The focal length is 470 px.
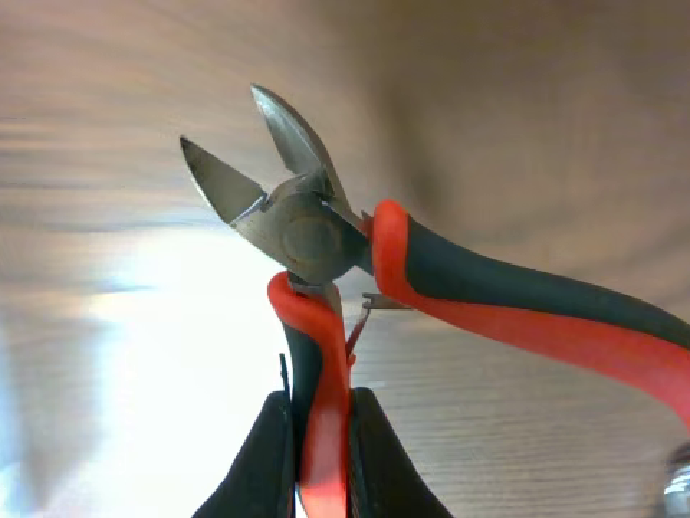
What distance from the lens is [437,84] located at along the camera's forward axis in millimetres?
172

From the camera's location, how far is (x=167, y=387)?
0.207 m

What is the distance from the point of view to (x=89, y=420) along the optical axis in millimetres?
211

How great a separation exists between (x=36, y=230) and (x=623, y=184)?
235 millimetres

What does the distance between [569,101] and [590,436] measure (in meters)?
0.149

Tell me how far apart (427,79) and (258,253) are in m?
0.093

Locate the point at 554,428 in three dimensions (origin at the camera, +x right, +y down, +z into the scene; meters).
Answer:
(0.095, 0.077, 0.218)

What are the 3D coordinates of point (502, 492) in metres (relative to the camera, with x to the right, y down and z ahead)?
(0.075, 0.112, 0.228)

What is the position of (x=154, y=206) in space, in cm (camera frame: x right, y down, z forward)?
(-7.7, -2.1, 18.2)

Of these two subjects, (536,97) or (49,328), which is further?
(49,328)

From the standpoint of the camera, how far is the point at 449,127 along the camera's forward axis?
177mm

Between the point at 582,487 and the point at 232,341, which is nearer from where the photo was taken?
the point at 232,341

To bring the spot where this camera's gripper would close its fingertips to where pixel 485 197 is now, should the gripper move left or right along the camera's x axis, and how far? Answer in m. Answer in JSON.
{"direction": "right", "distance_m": 0.061}

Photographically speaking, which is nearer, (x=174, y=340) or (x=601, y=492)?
(x=174, y=340)

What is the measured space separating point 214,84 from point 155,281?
8.4 cm

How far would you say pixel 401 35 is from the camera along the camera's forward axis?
6.58 inches

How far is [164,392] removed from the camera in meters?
0.208

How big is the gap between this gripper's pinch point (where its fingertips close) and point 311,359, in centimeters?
2.6

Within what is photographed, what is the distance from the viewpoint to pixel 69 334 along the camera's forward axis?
0.198 meters

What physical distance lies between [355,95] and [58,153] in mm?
118

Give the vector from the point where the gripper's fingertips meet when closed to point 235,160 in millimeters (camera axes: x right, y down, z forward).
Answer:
(-36, -73, 84)

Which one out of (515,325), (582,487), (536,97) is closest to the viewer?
(515,325)

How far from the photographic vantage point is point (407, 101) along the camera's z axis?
0.174 meters

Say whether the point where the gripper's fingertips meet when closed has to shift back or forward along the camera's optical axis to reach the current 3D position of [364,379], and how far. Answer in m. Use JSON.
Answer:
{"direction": "forward", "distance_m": 0.113}

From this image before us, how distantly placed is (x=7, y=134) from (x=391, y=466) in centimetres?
19.2

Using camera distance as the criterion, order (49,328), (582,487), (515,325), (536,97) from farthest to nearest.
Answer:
(582,487) > (49,328) > (536,97) > (515,325)

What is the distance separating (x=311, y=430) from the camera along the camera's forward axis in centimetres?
7.8
